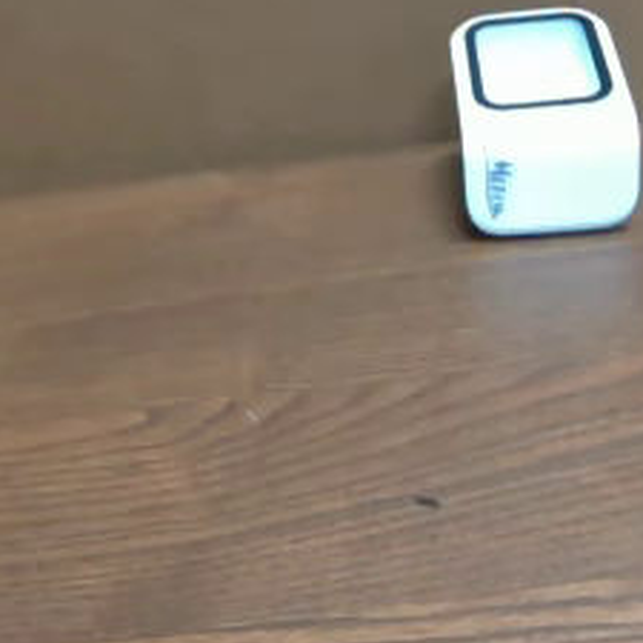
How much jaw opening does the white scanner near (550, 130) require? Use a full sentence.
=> Width-wise, the white scanner near (550, 130) comes in at 8.8 cm.
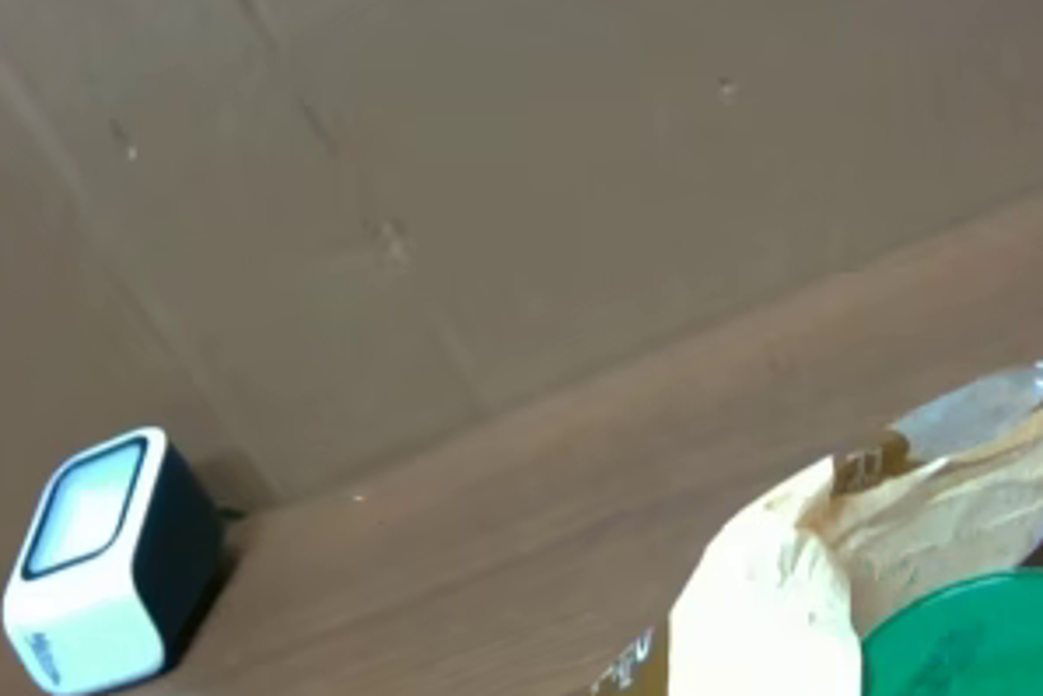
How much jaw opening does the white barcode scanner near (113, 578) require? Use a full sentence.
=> Width-wise, the white barcode scanner near (113, 578) comes in at 10.4 cm.
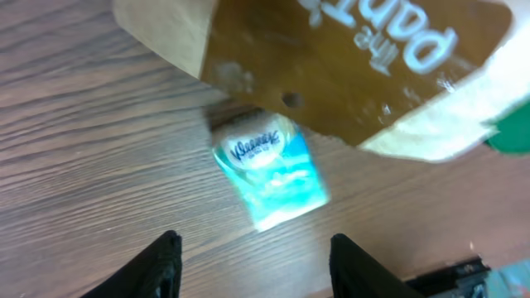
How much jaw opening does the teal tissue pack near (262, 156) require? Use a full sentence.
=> Width-wise, the teal tissue pack near (262, 156) comes in at 5.1 cm.
